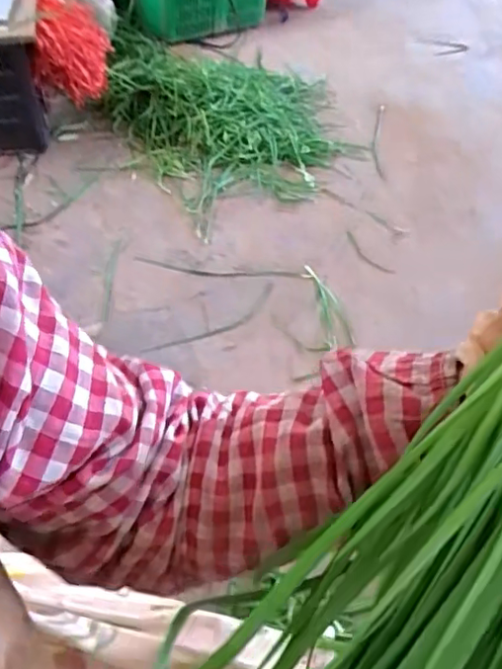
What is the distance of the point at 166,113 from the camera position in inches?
56.32

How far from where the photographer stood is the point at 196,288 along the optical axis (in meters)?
1.15

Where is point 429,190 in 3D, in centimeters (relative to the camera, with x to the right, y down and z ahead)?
(40.8, -33.0, 133.9)

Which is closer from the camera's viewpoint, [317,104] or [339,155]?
[339,155]

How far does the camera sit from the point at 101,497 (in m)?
0.27

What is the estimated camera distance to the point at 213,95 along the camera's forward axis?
1466mm

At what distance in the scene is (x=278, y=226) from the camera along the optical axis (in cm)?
128.0

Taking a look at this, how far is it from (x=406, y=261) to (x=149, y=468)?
1.04 meters

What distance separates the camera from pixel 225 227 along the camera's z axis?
1.28 m

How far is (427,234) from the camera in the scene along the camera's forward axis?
127.2 cm

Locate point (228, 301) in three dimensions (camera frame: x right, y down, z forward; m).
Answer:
(-0.042, -0.063, 1.135)

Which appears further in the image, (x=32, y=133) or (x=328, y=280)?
(x=32, y=133)

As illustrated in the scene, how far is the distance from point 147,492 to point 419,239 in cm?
108.3

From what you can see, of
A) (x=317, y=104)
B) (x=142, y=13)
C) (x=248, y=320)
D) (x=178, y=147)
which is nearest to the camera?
(x=248, y=320)

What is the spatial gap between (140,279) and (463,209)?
2.438 ft

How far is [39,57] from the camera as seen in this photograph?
4.127 ft

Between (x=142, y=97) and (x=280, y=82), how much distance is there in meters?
0.38

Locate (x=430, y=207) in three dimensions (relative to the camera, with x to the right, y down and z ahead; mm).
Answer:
(404, -287, 1320)

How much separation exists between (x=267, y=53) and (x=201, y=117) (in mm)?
558

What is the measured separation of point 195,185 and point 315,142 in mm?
323

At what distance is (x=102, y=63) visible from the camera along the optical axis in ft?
4.38

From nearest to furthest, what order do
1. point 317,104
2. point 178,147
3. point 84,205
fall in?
point 84,205 → point 178,147 → point 317,104

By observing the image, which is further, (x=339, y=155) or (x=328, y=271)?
(x=339, y=155)
